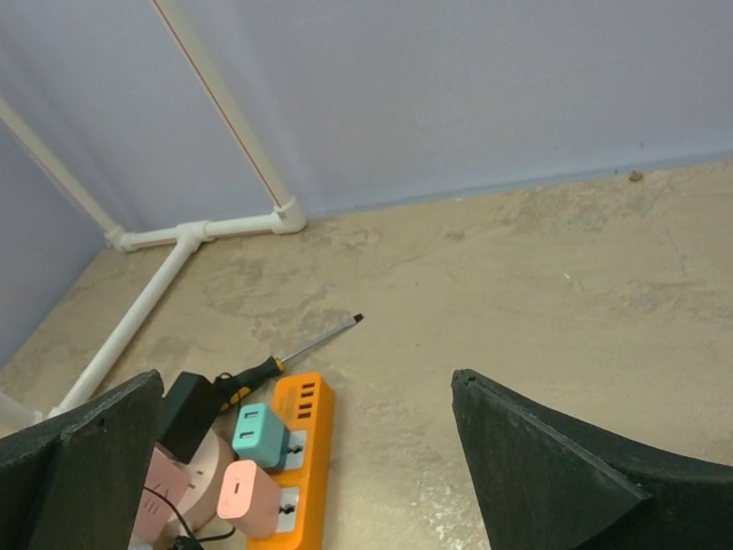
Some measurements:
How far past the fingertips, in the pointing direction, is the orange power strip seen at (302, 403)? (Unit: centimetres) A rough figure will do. 14 centimetres
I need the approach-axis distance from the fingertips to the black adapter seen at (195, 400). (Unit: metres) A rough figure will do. 0.15 metres
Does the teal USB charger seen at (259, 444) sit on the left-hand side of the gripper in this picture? yep
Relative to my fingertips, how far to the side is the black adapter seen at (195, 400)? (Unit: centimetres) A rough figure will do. left 11 centimetres
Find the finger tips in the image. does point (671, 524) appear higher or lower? lower
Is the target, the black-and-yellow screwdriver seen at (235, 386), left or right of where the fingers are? left
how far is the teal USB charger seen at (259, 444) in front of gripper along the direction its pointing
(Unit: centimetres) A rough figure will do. 9 centimetres
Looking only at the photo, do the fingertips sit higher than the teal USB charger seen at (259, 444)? yep
